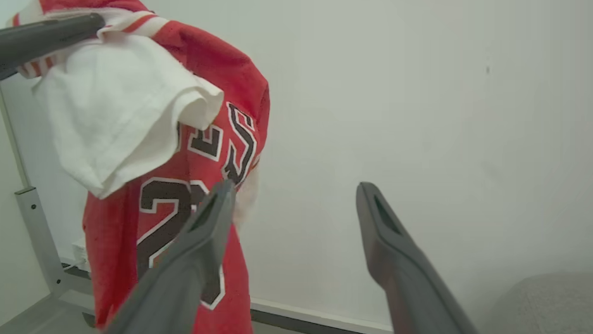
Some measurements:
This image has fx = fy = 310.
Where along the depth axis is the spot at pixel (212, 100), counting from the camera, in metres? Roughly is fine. 0.17
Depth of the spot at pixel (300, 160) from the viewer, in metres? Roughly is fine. 0.63
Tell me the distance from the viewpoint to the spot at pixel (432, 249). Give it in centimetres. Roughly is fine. 58
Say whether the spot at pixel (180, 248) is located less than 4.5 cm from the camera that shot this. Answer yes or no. No
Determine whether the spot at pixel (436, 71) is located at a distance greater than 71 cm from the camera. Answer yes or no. No
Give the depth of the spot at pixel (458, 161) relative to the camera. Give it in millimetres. 521
